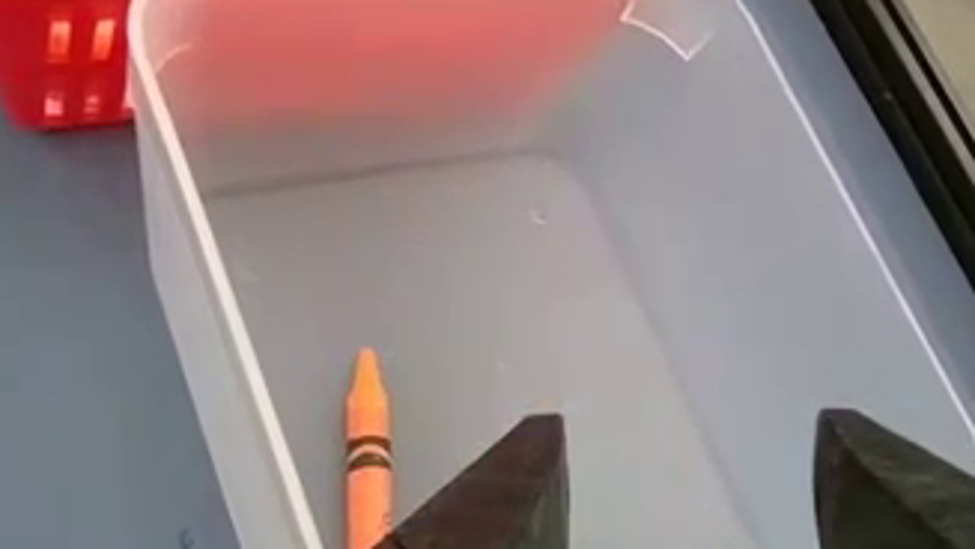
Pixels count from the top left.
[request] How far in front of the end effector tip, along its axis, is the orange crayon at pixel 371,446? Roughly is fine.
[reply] 7cm
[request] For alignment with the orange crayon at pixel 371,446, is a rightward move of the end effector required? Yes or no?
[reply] No
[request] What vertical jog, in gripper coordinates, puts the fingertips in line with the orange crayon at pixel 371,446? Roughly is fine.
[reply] Down: 4cm
